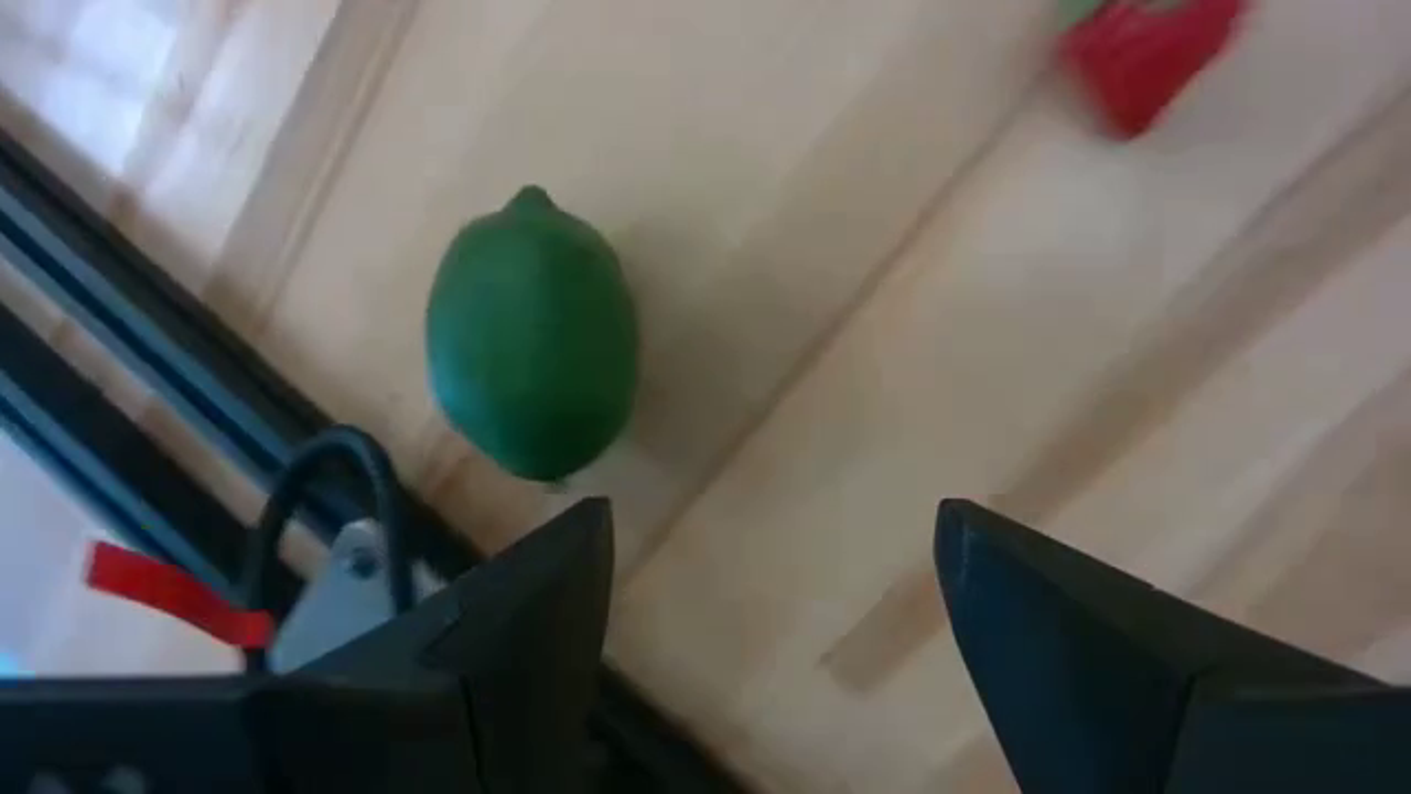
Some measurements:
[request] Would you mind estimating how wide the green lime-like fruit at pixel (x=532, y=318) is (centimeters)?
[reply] 5.6 cm
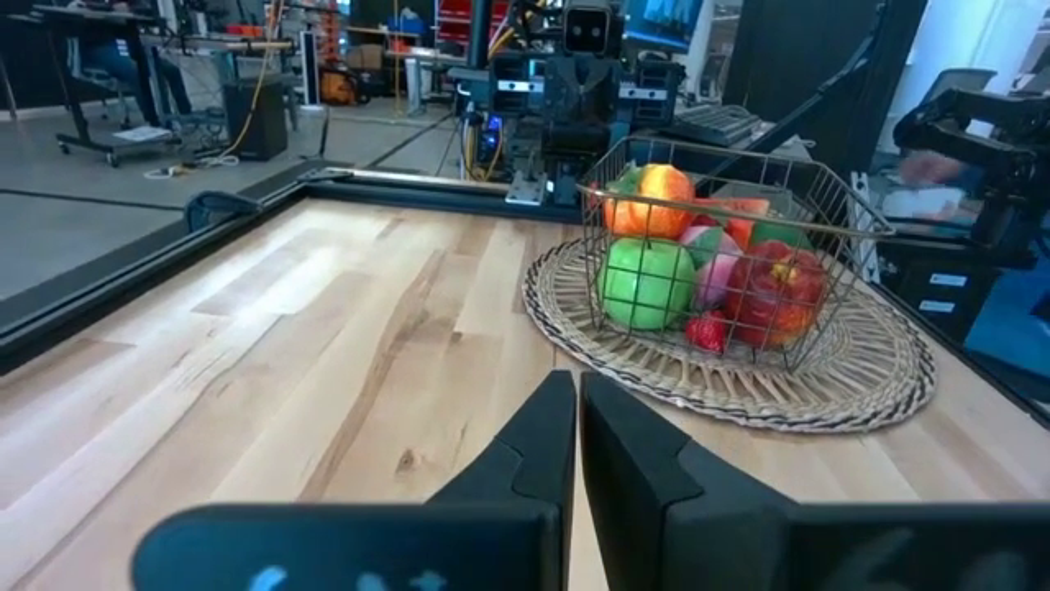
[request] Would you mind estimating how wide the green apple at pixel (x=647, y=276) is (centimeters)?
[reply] 6.3 cm
